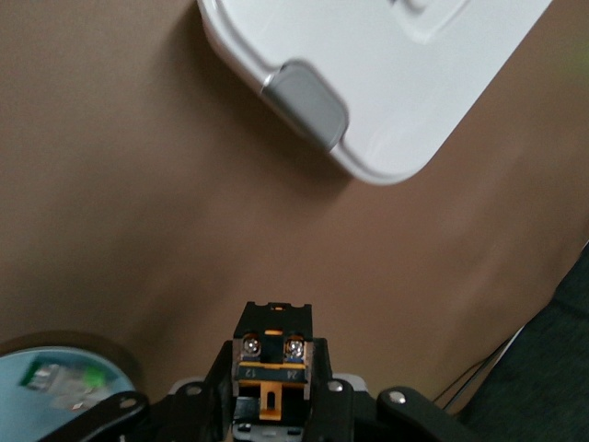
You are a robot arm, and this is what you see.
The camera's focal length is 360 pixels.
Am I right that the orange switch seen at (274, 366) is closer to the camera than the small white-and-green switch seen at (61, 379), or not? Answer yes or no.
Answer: yes
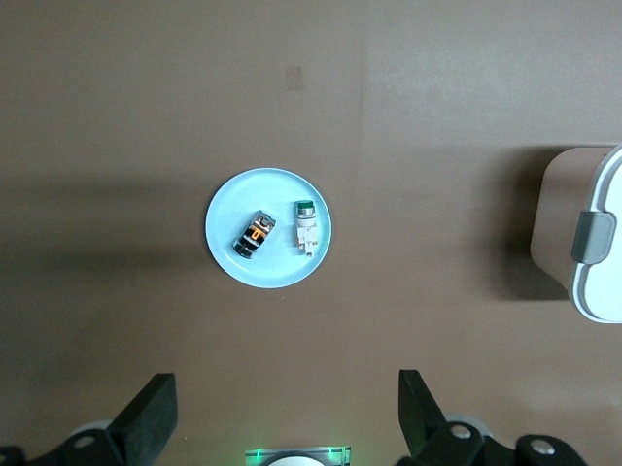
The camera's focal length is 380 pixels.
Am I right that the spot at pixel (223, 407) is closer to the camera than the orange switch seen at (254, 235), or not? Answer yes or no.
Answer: no
